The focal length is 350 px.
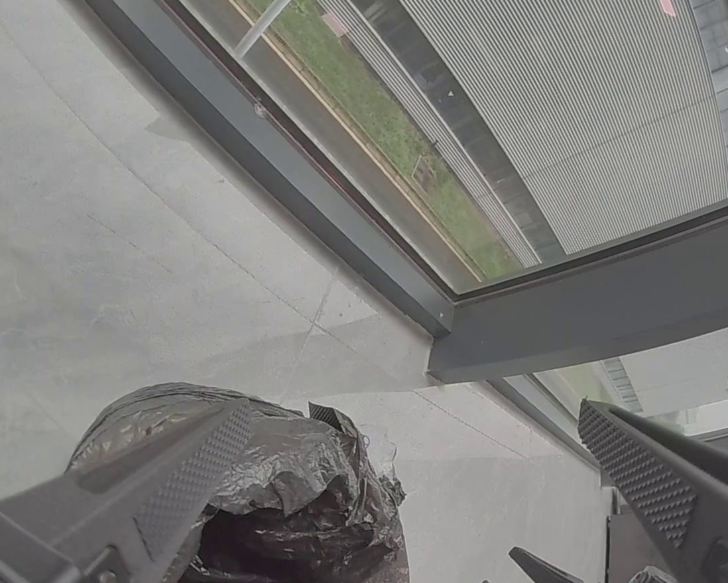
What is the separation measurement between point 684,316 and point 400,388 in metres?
0.460

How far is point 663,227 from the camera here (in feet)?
1.415

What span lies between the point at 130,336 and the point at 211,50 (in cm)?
39.1

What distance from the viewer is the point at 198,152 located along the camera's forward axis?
430mm

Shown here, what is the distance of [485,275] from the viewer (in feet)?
2.120

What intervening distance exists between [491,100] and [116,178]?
46.8 centimetres

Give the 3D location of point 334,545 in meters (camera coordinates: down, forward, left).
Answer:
(0.172, 0.213, 0.024)

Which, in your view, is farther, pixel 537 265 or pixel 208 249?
pixel 537 265

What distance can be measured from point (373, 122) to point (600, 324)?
45.5 centimetres

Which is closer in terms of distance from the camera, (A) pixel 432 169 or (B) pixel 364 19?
(B) pixel 364 19

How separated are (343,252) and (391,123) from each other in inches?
8.55

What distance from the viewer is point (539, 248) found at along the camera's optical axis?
1.823ft

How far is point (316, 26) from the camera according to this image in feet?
1.198

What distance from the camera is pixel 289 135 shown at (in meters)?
0.490

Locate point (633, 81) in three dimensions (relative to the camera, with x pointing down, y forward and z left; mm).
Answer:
(-248, 296, -325)

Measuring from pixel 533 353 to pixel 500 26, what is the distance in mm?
475

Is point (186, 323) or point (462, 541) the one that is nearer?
point (186, 323)

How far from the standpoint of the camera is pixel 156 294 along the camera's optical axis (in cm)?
36.6

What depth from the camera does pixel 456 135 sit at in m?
0.437

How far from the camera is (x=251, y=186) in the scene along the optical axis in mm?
483

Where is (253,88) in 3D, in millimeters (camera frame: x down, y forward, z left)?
(-289, 450, 170)
